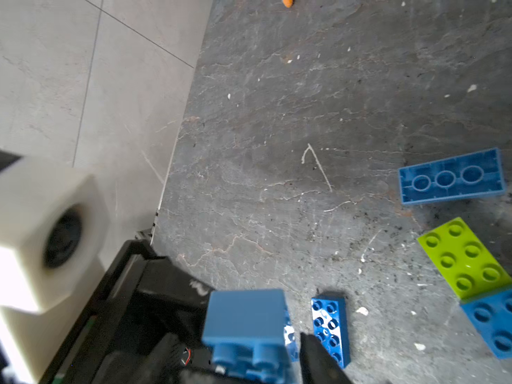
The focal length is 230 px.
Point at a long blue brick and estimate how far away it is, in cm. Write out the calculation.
Position in the image: (463, 176)
Opposite edges: (447, 158), (454, 199)
Apparent size = sqrt((454 - 447)^2 + (199 - 158)^2) = 42 px
True size ≈ 3.3 cm
Depth = focal length * true size / apparent size = 230 * 3.3 / 42 = 18.1 cm
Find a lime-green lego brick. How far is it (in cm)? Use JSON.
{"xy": [472, 273], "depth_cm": 17.0}
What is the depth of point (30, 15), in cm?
42.5
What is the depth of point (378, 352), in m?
0.240
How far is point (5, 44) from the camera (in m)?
0.420
